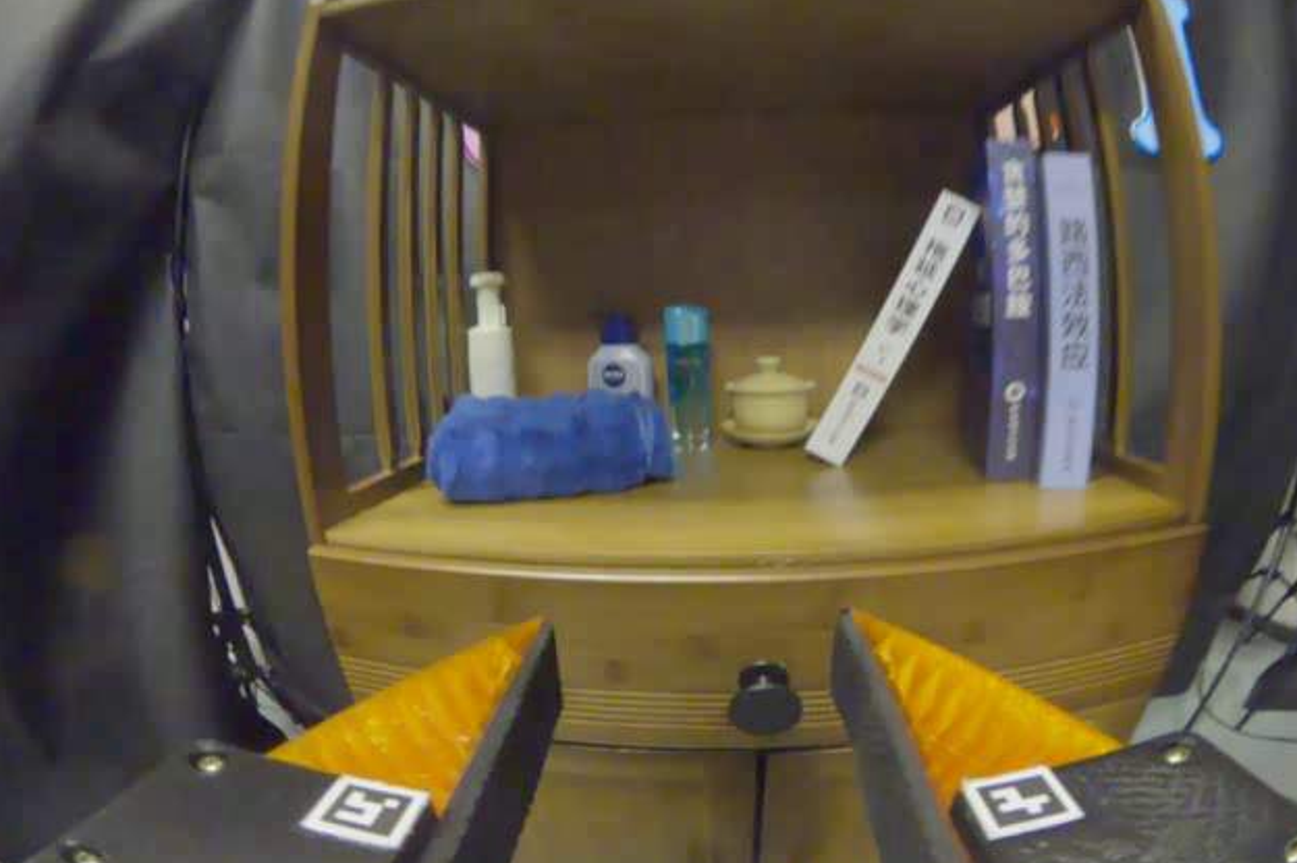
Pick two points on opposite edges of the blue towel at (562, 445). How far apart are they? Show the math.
Physical size ≈ 16.8 cm
Opposite edges: (427, 451), (670, 441)
Apparent size = √((670 − 427)² + (451 − 441)²) = 243 px
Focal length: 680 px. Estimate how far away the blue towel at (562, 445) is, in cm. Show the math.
Depth = focal length × physical size ÷ apparent size = 680 × 16.8 ÷ 243 = 47.0 cm
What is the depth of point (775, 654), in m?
0.33
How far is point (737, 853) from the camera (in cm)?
36.5
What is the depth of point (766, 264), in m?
0.67
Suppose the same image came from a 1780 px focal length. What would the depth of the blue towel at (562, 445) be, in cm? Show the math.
Depth = focal length × physical size ÷ apparent size = 1780 × 16.8 ÷ 243 = 123.1 cm
